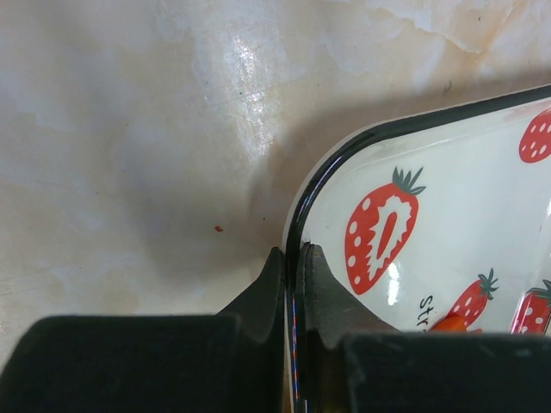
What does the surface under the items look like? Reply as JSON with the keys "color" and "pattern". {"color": "cream", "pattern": "marbled"}
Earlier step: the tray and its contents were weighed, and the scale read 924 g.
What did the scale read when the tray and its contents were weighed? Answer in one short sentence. The scale read 924 g.
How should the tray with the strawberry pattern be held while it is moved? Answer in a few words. Keep it level and steady.
Measure the strawberry tray near (443, 114) to the spot at (130, 226), straight line. Measure in metres. About 0.138 m.
Figure out whether the spot at (176, 126) or the strawberry tray near (443, 114) is nearer the camera. The spot at (176, 126).
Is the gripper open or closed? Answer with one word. Closed
